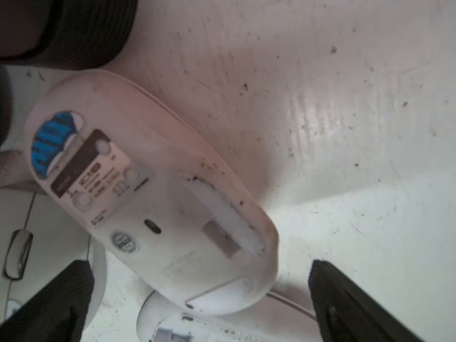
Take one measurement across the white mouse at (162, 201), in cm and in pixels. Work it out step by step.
Actual size: about 10.1 cm
Endpoints: (46, 94), (264, 294)
Size in the image = sqrt((264 - 46)^2 + (294 - 94)^2) = 296 px
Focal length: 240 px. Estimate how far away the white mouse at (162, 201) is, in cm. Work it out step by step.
Distance = focal length * actual size / size in the image = 240 * 10.1 / 296 = 8.2 cm
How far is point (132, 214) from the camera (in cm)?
8.4
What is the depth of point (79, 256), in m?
0.102
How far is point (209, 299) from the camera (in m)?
0.094
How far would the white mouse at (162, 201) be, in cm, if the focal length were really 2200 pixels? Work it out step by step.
Distance = focal length * actual size / size in the image = 2200 * 10.1 / 296 = 75.1 cm
